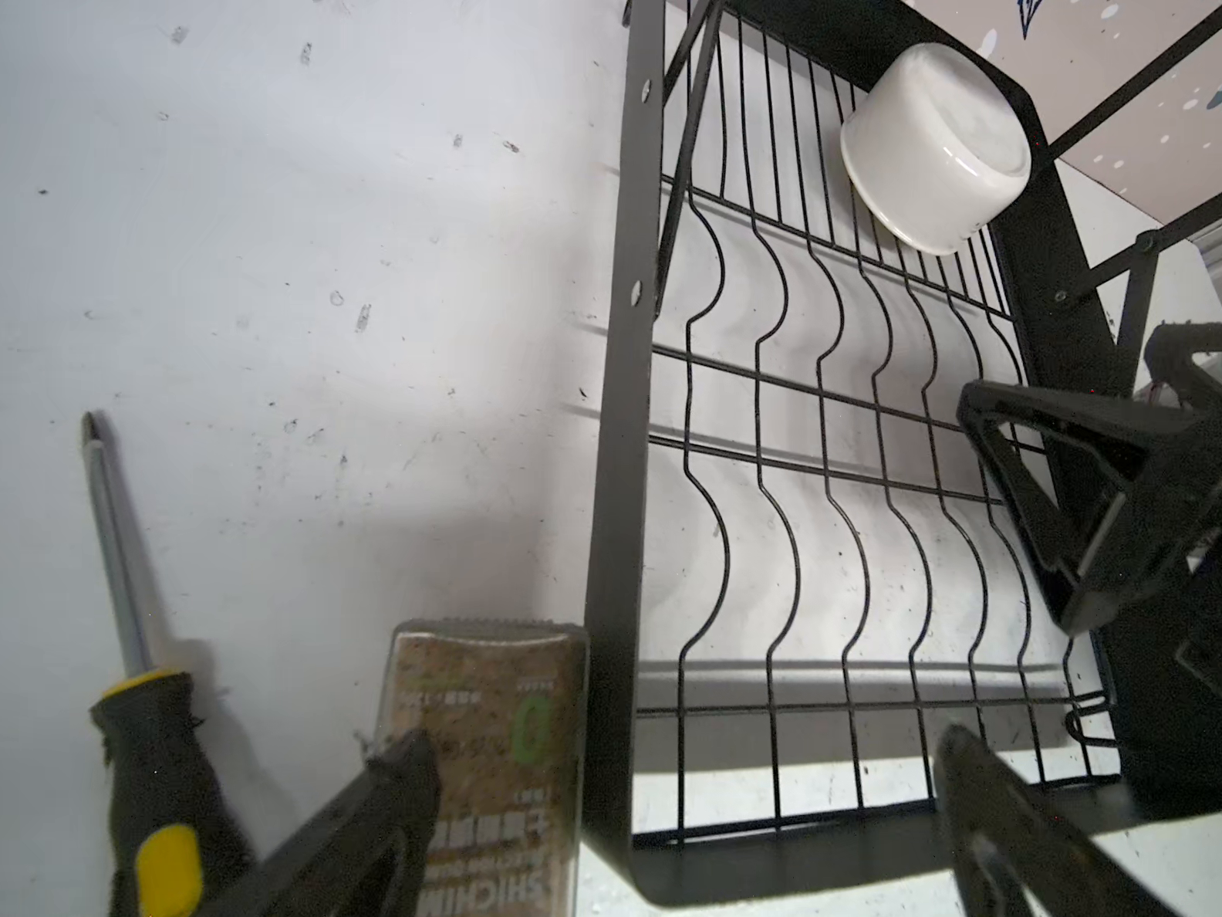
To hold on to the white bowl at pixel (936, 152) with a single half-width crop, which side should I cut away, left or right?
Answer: Left.
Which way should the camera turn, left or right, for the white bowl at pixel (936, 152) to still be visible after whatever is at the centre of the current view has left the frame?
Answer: Right.
